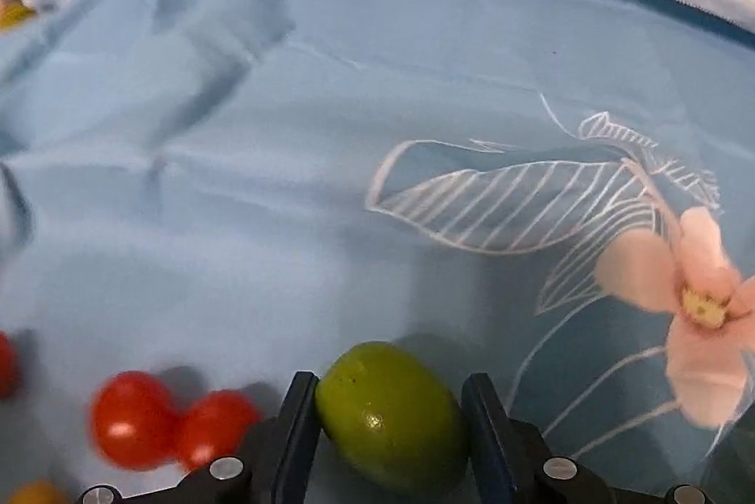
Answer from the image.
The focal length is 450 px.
Does the smooth green oval fruit at (389,415) have a width larger than 0.016 m?
Answer: Yes
Give me the depth of the smooth green oval fruit at (389,415).
Answer: 0.098 m
